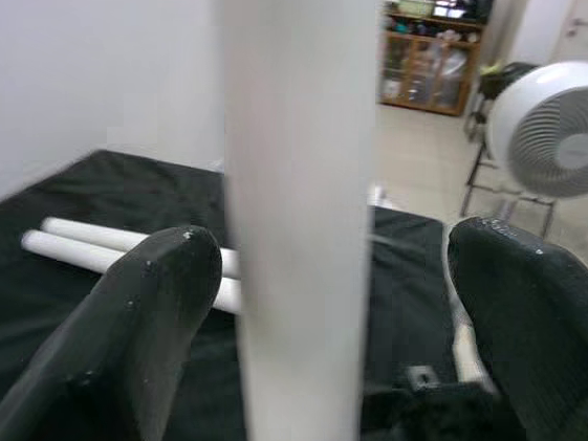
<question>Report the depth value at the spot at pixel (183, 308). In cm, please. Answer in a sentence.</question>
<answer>The spot at pixel (183, 308) lies at roughly 8.0 centimeters from the camera.</answer>
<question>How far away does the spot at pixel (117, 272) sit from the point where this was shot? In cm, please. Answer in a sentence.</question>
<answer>The z-distance from the camera to the spot at pixel (117, 272) is 7.3 centimeters.</answer>
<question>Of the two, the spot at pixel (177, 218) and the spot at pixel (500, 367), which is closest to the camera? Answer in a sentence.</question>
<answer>In the depth comparison of the spot at pixel (177, 218) and the spot at pixel (500, 367), the closer one is the spot at pixel (500, 367).</answer>
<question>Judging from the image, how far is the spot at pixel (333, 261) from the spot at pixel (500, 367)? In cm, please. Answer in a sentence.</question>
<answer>The 3D distance between the spot at pixel (333, 261) and the spot at pixel (500, 367) comes to 3.9 centimeters.</answer>
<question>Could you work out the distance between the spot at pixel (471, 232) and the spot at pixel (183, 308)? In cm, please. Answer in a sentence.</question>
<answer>The distance from the spot at pixel (471, 232) to the spot at pixel (183, 308) is 6.2 centimeters.</answer>
